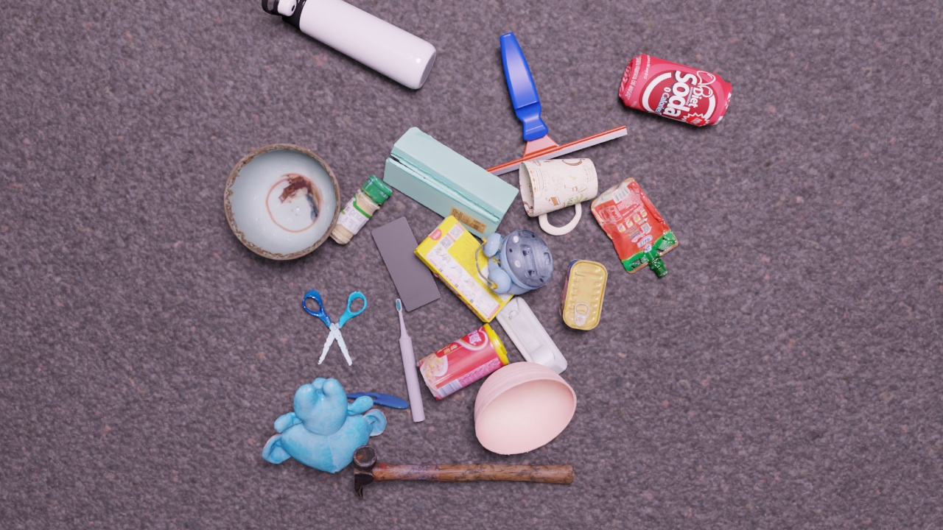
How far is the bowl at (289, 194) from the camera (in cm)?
96.5
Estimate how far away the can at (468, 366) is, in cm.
99.5
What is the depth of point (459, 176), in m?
0.949
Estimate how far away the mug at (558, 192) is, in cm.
98.5
